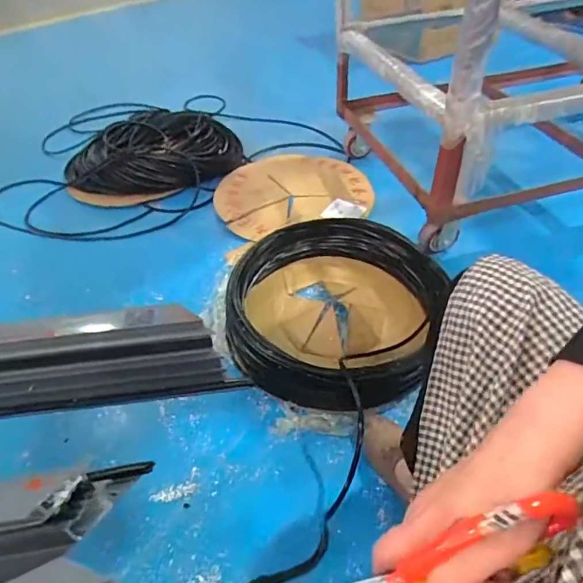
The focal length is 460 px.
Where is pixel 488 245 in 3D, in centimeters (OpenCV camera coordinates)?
(51.0, -11.8, 118.9)

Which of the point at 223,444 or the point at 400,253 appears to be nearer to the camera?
the point at 223,444

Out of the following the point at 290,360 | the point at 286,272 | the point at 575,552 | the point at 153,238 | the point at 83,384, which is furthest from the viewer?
the point at 153,238

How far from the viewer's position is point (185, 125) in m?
1.567

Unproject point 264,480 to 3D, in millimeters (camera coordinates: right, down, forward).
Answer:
(-47, 325, 789)

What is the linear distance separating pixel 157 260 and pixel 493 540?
3.642 feet

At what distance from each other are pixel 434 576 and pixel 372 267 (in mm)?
939

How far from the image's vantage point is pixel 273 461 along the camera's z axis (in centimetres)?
81.1

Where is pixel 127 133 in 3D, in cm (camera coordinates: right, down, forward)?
(-56.1, -54.4, 157.5)

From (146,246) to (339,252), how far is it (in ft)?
1.753

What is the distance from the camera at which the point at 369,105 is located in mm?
1434

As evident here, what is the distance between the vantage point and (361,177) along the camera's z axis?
55.83 inches

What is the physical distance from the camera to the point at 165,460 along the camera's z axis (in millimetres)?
823

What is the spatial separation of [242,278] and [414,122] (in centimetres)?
85.2

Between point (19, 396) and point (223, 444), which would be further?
point (223, 444)

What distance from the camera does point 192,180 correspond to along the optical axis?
4.541 ft

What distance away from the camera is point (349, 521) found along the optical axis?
2.444 ft

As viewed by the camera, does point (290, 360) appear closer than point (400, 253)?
Yes

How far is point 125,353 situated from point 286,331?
612 millimetres

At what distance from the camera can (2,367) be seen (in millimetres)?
390

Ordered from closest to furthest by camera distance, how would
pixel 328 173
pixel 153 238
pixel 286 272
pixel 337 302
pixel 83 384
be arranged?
pixel 83 384 → pixel 337 302 → pixel 286 272 → pixel 153 238 → pixel 328 173

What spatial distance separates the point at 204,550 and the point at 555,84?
1.771 metres

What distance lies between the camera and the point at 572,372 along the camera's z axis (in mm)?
272
